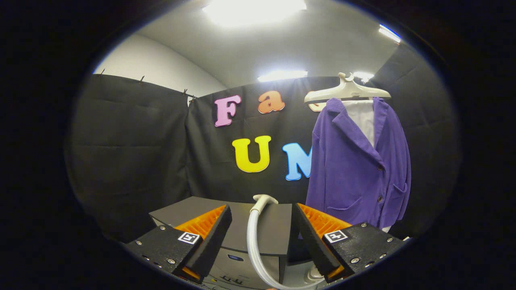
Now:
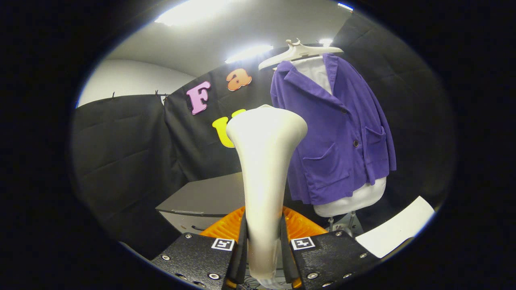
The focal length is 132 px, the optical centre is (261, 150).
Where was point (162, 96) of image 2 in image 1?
[189, 96]
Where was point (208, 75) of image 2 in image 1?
[241, 89]
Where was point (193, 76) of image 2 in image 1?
[225, 86]
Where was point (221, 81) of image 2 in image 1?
[252, 99]
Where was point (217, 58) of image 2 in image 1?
[255, 73]
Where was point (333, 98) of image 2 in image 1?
[375, 153]
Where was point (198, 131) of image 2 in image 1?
[216, 144]
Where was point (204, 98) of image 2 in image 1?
[232, 113]
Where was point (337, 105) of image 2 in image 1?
[376, 161]
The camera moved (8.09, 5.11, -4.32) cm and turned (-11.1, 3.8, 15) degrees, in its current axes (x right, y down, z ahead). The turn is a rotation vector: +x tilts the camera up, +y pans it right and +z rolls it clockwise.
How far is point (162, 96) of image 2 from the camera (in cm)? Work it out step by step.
In image 1: (189, 96)
Lens distortion: too large to triangulate
Depth by eye ≈ 109.2 cm
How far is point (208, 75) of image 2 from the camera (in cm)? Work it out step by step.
In image 1: (241, 89)
Lens distortion: too large to triangulate
Depth by eye ≈ 100.9 cm
